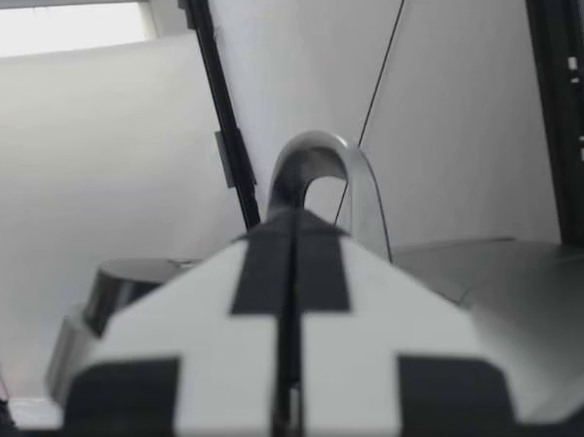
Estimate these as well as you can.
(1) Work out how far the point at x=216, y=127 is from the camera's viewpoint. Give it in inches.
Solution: 35.4 in from the camera.
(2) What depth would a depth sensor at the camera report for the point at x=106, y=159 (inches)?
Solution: I'd estimate 35.5 in.
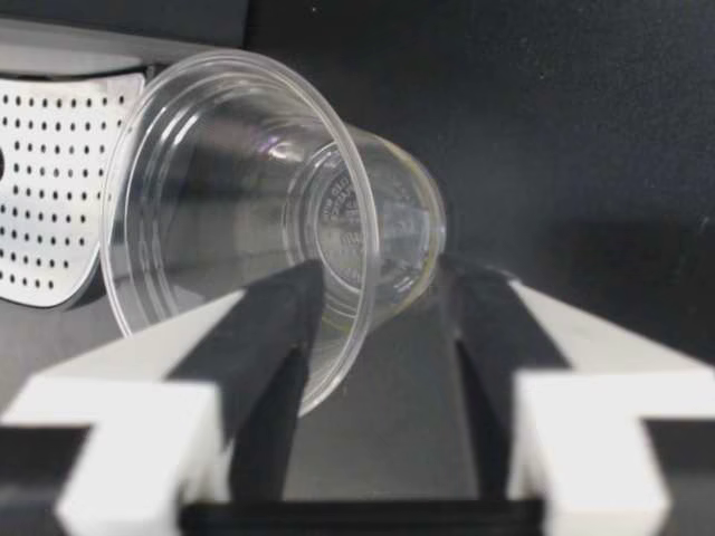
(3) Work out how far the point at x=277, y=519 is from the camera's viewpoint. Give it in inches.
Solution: 2.3 in from the camera.
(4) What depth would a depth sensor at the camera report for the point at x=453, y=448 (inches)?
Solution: I'd estimate 8.7 in.
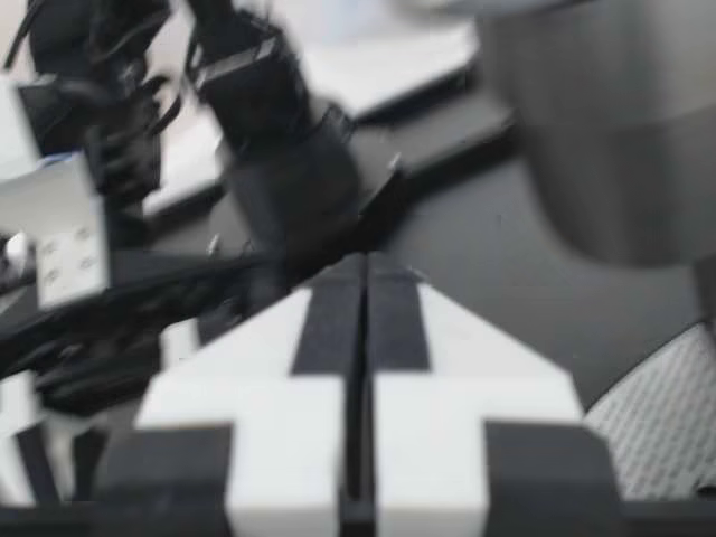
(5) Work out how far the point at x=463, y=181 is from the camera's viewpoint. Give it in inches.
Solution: 26.5 in from the camera.
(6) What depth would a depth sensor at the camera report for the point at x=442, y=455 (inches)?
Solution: I'd estimate 2.4 in.
